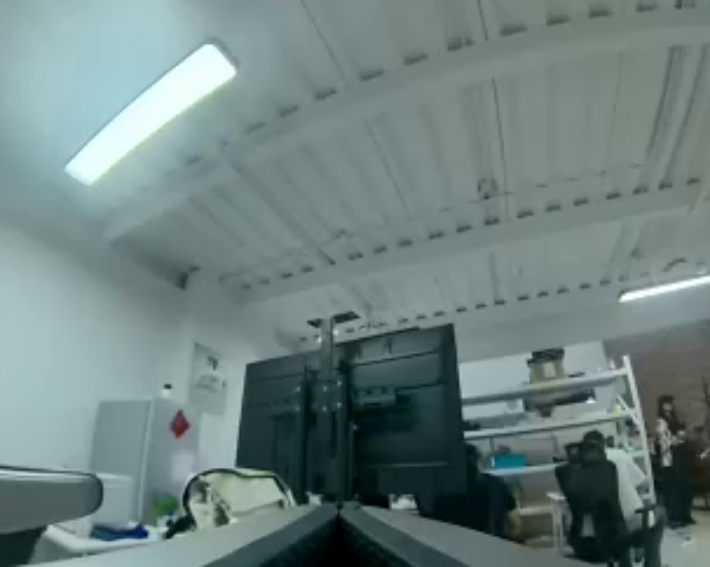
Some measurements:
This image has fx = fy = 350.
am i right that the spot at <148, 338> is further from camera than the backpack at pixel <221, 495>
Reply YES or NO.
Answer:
YES.
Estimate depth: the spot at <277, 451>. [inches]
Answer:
The camera is 64.1 in from the spot at <277, 451>.
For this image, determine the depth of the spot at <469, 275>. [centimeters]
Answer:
I'd say 378.0 cm.
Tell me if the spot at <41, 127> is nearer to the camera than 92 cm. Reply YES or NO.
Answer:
NO.
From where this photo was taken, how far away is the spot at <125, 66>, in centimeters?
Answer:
Around 163.2 cm.
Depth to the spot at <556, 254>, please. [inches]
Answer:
I'd estimate 134.8 in.
